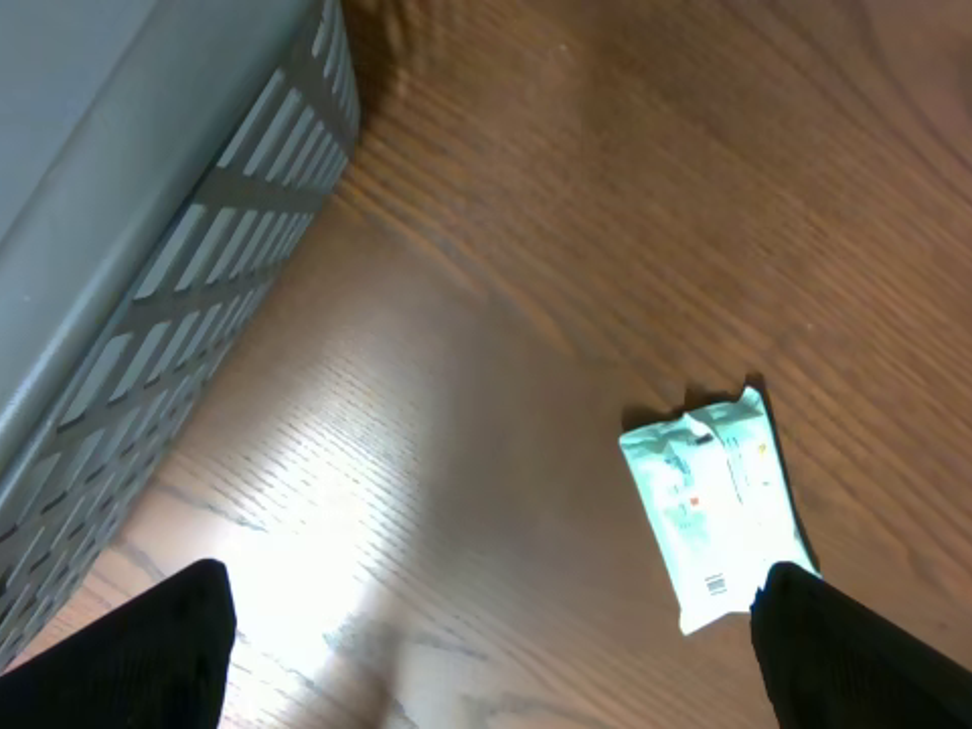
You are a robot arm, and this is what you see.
In the wrist camera, up or down from the end effector centerline, how far is the grey basket at (77, 264), in centimetres?

Go 3.9 cm up.

By how much should the gripper move forward to bring its tips level with the grey basket at (77, 264), in centimetres?

3.5 cm forward.

On which side, left or right, of the fingers is the grey basket at (77, 264)?

Pretty sure it's left.

